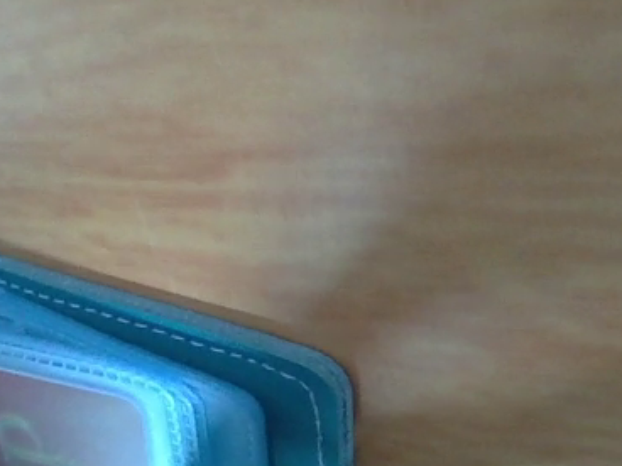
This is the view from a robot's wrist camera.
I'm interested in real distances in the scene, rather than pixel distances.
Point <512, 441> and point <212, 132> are 47 millimeters apart.
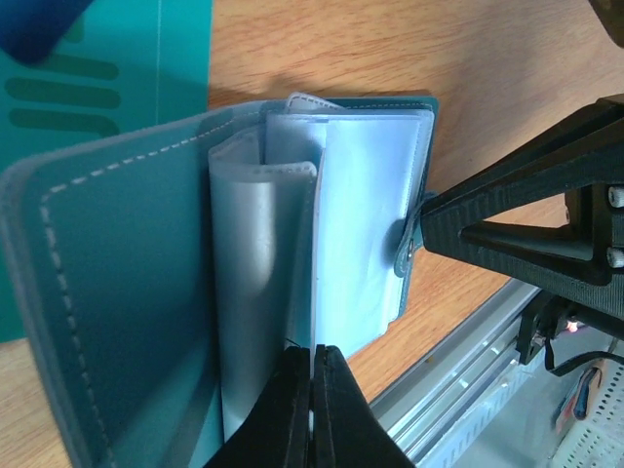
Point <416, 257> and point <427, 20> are 103 millimeters apart.
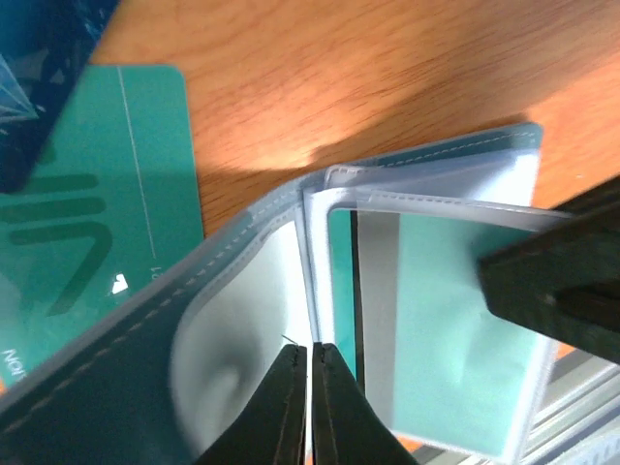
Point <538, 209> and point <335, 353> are 54 millimeters apart.
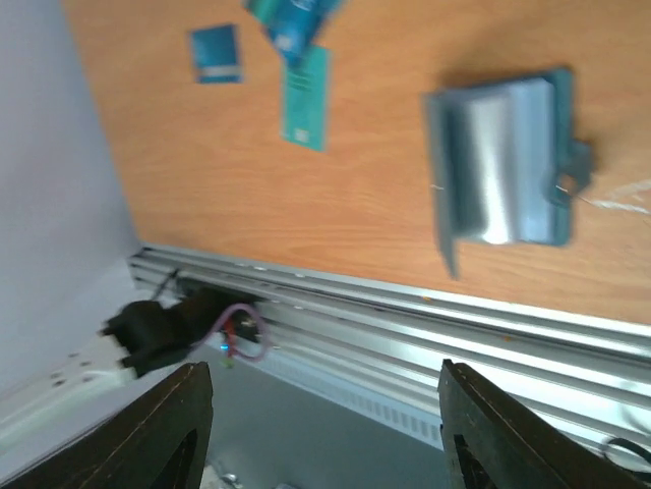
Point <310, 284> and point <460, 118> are 250 millimeters apart.
